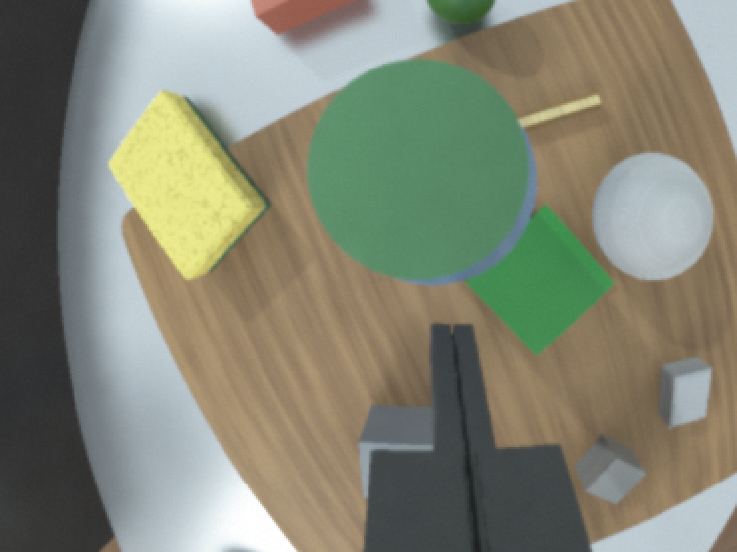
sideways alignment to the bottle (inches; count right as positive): -0.3
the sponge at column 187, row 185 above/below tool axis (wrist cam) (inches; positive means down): -0.4
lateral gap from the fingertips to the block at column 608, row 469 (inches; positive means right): 3.7
